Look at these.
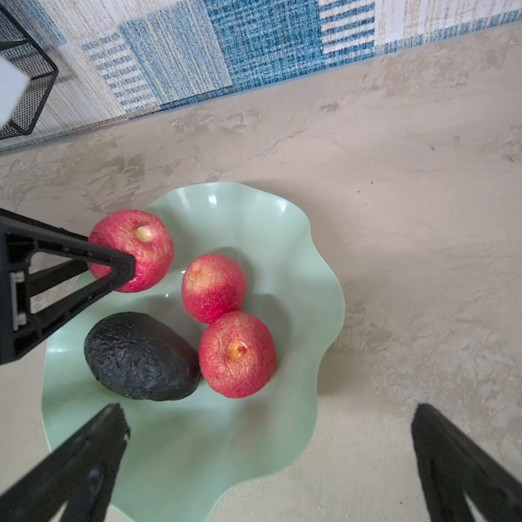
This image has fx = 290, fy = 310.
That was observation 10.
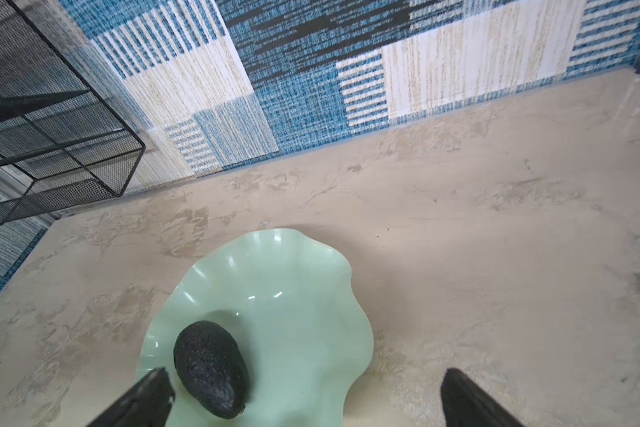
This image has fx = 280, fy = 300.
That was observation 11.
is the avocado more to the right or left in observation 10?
left
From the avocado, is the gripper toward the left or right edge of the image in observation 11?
right
